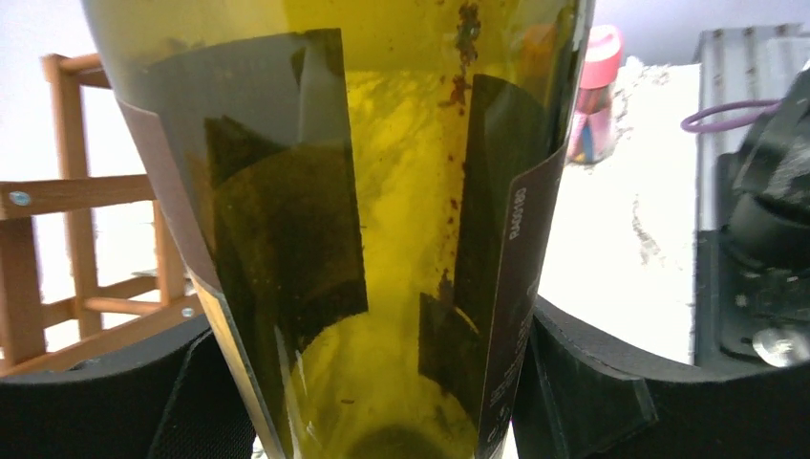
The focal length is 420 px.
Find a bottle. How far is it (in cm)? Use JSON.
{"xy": [591, 143], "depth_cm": 40.4}
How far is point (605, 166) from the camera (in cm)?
42.0
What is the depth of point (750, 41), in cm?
46.9
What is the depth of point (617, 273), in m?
0.348
